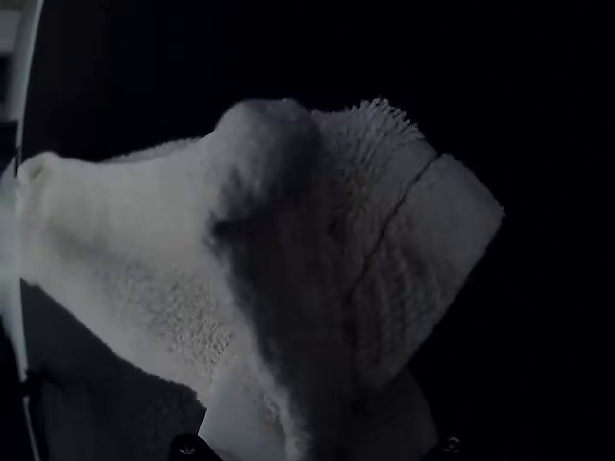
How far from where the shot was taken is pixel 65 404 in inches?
16.85

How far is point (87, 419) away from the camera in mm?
377

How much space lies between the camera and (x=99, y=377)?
0.340m

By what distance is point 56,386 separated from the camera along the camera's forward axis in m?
0.454

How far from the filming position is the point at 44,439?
55.0cm

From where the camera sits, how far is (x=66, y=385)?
41.4 cm

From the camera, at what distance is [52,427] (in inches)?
19.94

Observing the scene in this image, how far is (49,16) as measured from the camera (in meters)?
0.526

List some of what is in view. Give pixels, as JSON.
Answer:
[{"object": "towel", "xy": [144, 241]}]
